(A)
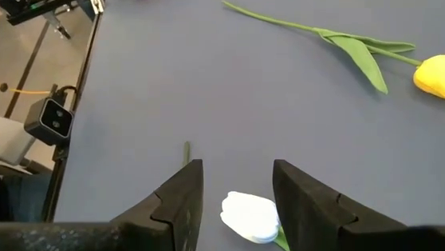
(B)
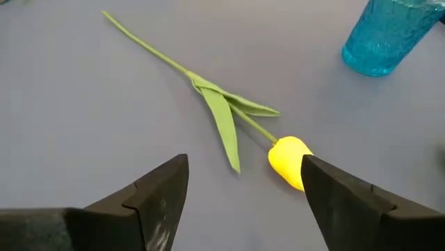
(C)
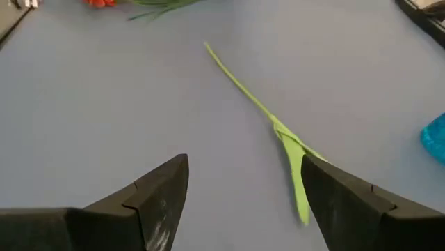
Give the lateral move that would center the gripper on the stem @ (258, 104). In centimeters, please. Right 2.9 cm
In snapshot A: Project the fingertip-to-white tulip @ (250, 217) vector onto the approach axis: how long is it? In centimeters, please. 6.5 cm
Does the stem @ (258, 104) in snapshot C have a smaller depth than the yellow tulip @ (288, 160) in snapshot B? No
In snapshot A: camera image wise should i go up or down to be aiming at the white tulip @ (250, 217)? Down
